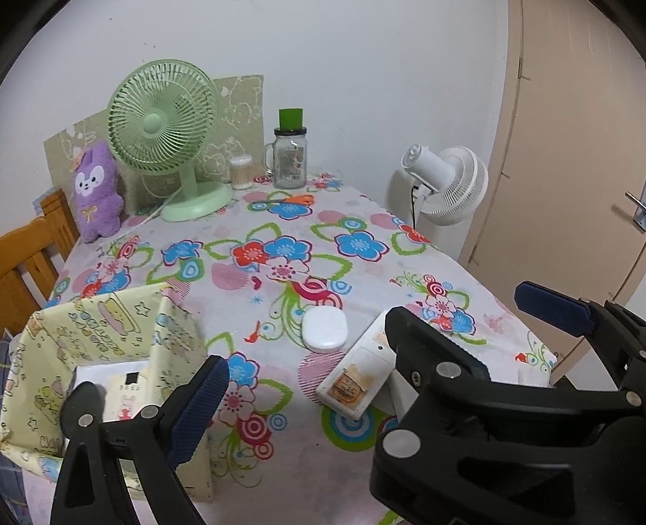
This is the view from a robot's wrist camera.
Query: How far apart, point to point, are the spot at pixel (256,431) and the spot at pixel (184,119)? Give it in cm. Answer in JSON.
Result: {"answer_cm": 43.9}
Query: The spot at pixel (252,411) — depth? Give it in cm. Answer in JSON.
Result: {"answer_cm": 19.3}
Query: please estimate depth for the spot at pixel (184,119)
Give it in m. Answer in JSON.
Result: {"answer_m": 0.330}
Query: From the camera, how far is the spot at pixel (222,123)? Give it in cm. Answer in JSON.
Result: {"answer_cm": 54.2}
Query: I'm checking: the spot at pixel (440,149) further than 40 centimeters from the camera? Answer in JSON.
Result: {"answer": true}
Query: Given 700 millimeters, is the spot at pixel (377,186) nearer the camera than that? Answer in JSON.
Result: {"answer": false}
